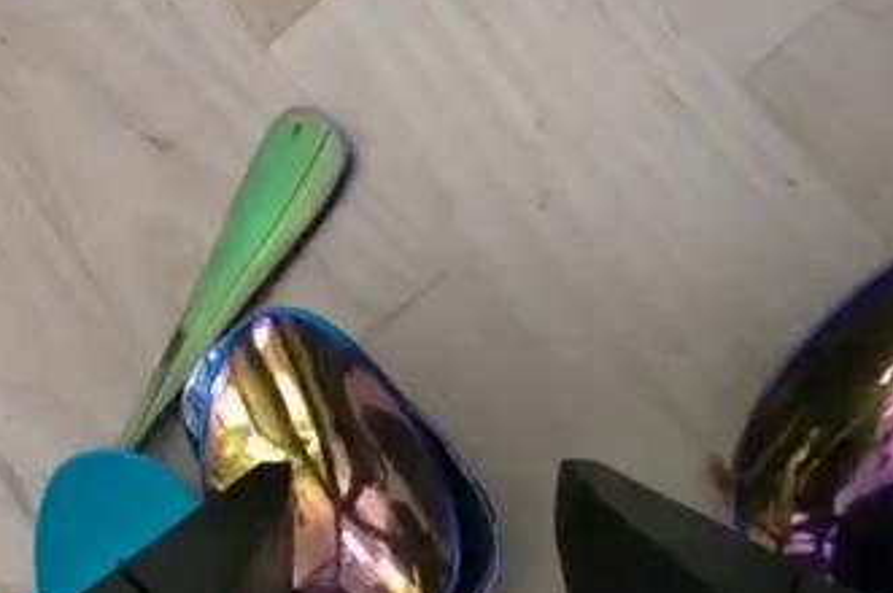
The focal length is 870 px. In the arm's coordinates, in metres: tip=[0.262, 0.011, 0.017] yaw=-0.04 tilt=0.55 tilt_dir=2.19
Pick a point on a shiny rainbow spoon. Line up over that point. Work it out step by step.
Shiny rainbow spoon: at (341, 497)
Where the gripper would land: (433, 487)
Error right in the image ~ -0.012 m
Error up in the image ~ -0.001 m
Image right, in the arm's axes = (cos(yaw), sin(yaw)) = (cos(-0.04), sin(-0.04)) = (0.999, -0.040)
Image up, in the arm's axes = (-sin(yaw), cos(yaw)) = (0.040, 0.999)
Move = error right * image right + error up * image up = -0.012 * (0.999, -0.040) + (-0.001) * (0.040, 0.999) = (-0.012, -0.001) m
Target = tip + move = (0.262, 0.011) + (-0.012, -0.001) = (0.250, 0.010) m
Distance to move = sqrt((-0.012)**2 + (-0.001)**2) = 0.012 m
Lined up already (within 0.02 m)? 0.012 < 0.02, so yes
